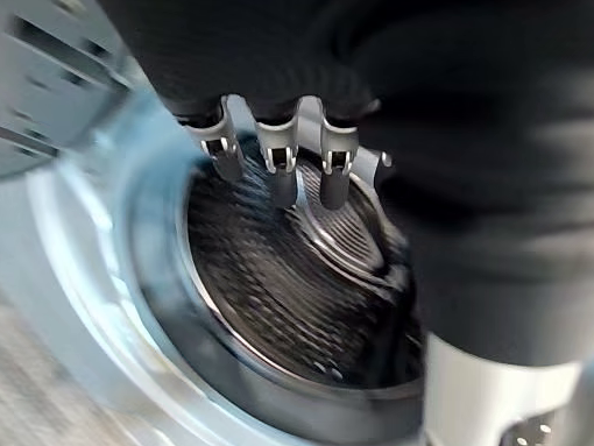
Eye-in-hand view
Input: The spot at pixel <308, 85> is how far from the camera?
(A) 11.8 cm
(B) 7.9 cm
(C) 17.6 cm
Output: B
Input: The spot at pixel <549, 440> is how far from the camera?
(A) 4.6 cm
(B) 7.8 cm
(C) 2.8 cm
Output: B
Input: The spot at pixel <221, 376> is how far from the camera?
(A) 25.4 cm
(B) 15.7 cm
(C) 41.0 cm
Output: C
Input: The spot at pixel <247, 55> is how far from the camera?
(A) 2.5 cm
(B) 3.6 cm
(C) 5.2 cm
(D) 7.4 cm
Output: D
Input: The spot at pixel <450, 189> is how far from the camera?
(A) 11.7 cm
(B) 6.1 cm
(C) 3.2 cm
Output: B
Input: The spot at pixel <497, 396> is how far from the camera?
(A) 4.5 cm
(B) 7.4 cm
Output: B
